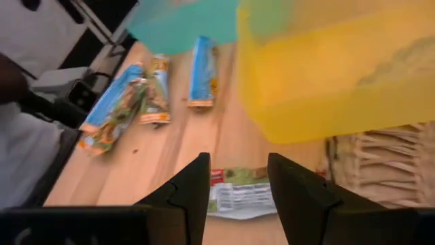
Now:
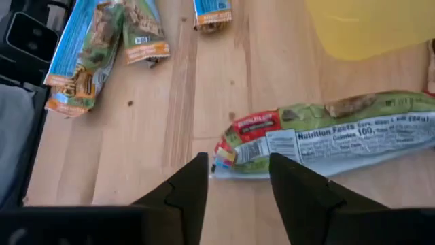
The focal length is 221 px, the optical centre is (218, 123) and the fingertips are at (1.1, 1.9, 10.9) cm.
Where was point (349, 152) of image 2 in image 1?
[262, 203]
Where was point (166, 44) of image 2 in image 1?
[168, 115]
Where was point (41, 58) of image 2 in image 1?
[82, 110]
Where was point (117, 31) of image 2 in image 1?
[138, 101]
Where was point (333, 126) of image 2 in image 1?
[254, 184]
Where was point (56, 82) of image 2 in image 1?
[88, 129]
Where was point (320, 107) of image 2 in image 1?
[249, 170]
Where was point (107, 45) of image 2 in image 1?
[129, 109]
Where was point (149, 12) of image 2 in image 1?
[161, 92]
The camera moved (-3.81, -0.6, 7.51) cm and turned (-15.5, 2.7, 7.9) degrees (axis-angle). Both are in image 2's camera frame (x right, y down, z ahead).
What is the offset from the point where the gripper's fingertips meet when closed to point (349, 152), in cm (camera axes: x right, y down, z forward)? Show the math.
Same point in image 1: (262, 203)
Lens distortion: small
With the camera's turn undone = (262, 203) rotated by (15.5, -2.7, -7.9) degrees = (255, 134)
Disparity in x = 255 − 349 = -94 px
Pixels from centre = 255 − 218 = 37 px
Depth = (focal length × move right − pixels from centre × move ahead) / disparity = (221 × (-3.81) − 37 × 7.51) / (-94) = (-842.01 − 277.87) / (-94) = -1119.88 / (-94) = 11.9 cm
Right of the camera = (x − centre x) × depth / focal length = (349 − 218) × 11.9 / 221 = 7.1 cm
Down from the camera = (y − centre y) × depth / focal length = (152 − 123) × 11.9 / 221 = 1.6 cm
From the fingertips = (right, down, depth) − fingertips = (7.1, 1.6, 11.9) − (1.1, 1.9, 10.9) = (6.0, -0.3, 1.0) cm
Between the fingers? no
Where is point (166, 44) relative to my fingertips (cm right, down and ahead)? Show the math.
Same point in image 1: (168, 115)
Lens distortion: small
With the camera's turn undone = (168, 115) rotated by (15.5, -2.7, -7.9) degrees = (149, 61)
Disparity in x = 149 − 166 = -17 px
Pixels from centre = 149 − 218 = -69 px
Depth = (focal length × move right − pixels from centre × move ahead) / disparity = (221 × (-3.81) − (-69) × 7.51) / (-17) = (-842.01 − (-518.19)) / (-17) = -323.82 / (-17) = 19.0 cm
Right of the camera = (x − centre x) × depth / focal length = (166 − 218) × 19.0 / 221 = -4.5 cm
Down from the camera = (y − centre y) × depth / focal length = (44 − 123) × 19.0 / 221 = -6.8 cm
From the fingertips = (right, down, depth) − fingertips = (-4.5, -6.8, 19.0) − (1.1, 1.9, 10.9) = (-5.6, -8.7, 8.1) cm
Between the fingers? no
